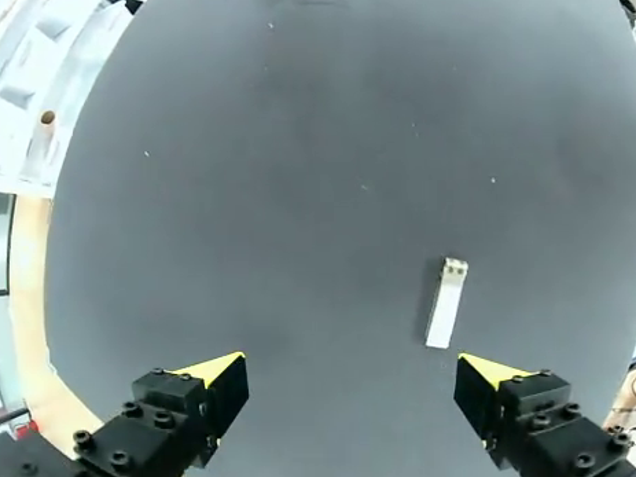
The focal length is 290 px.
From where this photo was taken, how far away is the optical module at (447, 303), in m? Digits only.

0.160

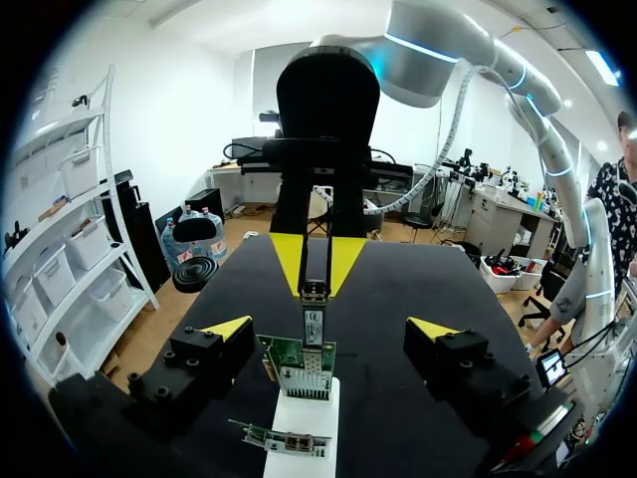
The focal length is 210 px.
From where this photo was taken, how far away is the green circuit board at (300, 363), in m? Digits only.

0.166

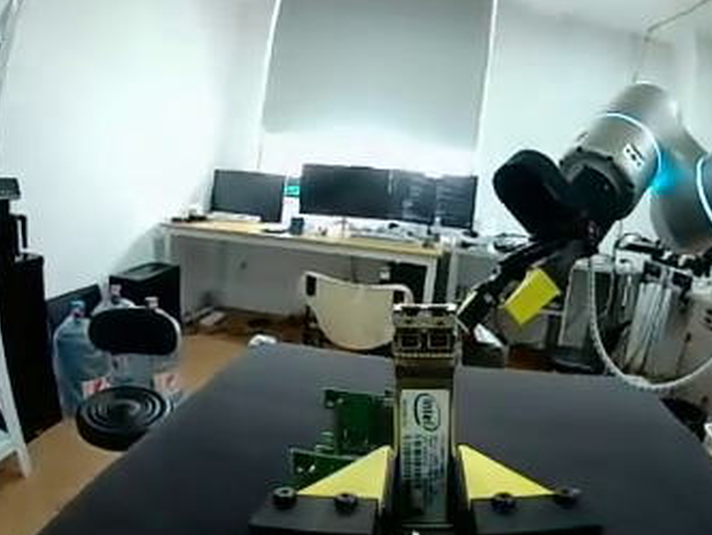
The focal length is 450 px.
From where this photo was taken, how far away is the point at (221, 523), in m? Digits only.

0.329

